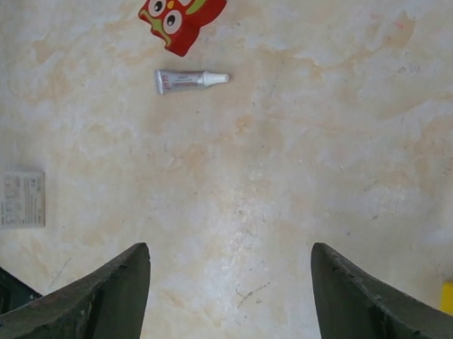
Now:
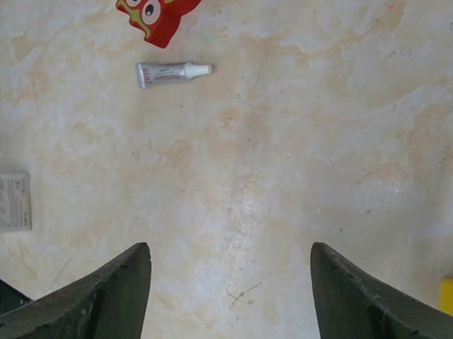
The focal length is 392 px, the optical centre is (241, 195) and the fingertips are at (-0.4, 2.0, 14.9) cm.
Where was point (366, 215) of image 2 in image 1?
[373, 221]
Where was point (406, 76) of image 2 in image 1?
[414, 90]
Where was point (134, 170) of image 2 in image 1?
[149, 172]
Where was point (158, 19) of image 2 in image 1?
[179, 29]
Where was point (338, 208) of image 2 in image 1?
[346, 213]
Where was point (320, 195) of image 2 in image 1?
[329, 200]
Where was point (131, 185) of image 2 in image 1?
[145, 186]
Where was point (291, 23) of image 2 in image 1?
[306, 38]
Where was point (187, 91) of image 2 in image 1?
[204, 98]
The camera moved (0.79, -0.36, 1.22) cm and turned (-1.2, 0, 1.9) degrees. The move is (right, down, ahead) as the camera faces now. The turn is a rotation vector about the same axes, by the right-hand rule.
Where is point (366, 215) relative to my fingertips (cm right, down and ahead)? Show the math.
Match in image 1: (373, 221)
Lens distortion: small
Corrected for the turn = (373, 221) rotated by (1.2, 0, -1.9) degrees = (374, 208)
Parallax in x = 374 - 366 = 8 px, too small to triangulate
Depth ≈ 21.6 cm
Right of the camera = (x - centre x) · depth / focal length = (366 - 241) · 21.6 / 392 = 6.9 cm
Down from the camera = (y - centre y) · depth / focal length = (215 - 195) · 21.6 / 392 = 1.1 cm
From the fingertips = (right, down, depth) - fingertips = (6.9, 1.1, 21.6) - (-0.4, 2.0, 14.9) = (7.3, -0.9, 6.7) cm
Is that point where the fingertips would close? no
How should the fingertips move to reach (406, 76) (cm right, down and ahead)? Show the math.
Match in image 1: (414, 90)
Lens distortion: small
Corrected for the turn = (414, 90) rotated by (1.2, 0, -1.9) degrees = (411, 75)
Parallax in x = 411 - 406 = 5 px, too small to triangulate
Depth ≈ 20.4 cm
Right of the camera ≈ 8.7 cm
Down from the camera ≈ -6.3 cm
From the fingertips = (right, down, depth) - fingertips = (8.7, -6.3, 20.4) - (-0.4, 2.0, 14.9) = (9.1, -8.3, 5.5) cm
Is that point where the fingertips would close? no
